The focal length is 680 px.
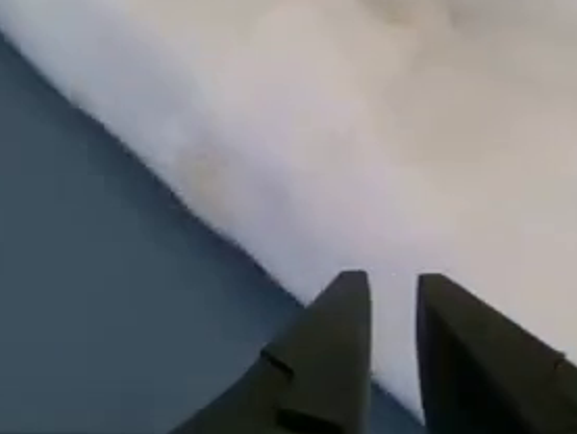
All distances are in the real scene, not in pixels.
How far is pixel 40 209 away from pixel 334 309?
12.5 centimetres

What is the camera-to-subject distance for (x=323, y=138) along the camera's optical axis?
198mm

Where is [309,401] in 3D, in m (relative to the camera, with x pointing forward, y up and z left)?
(0.064, -0.017, -0.002)

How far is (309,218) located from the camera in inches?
7.55

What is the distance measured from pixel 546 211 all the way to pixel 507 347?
16.6 centimetres

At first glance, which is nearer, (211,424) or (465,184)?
(211,424)

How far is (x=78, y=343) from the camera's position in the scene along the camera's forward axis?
175mm

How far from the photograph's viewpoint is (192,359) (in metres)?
0.18

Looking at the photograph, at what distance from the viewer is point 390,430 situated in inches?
7.48

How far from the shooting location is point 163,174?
0.20 metres

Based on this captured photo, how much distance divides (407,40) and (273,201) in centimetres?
8.9

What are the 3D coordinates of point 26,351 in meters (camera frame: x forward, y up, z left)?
(0.171, -0.033, 0.065)

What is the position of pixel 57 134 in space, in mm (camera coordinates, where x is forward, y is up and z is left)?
(197, 24, 67)

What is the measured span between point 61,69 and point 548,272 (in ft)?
0.54

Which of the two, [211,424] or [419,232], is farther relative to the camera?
[419,232]

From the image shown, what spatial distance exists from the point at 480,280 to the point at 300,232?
0.06 meters

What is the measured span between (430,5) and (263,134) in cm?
10.5

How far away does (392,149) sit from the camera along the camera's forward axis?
209mm

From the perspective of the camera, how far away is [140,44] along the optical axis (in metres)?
0.19

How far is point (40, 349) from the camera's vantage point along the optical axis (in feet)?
0.56

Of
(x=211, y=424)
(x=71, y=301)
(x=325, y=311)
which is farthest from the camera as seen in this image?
(x=71, y=301)

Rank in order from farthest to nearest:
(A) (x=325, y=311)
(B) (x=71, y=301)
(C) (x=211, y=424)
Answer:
(B) (x=71, y=301), (A) (x=325, y=311), (C) (x=211, y=424)

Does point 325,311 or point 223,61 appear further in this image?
point 223,61
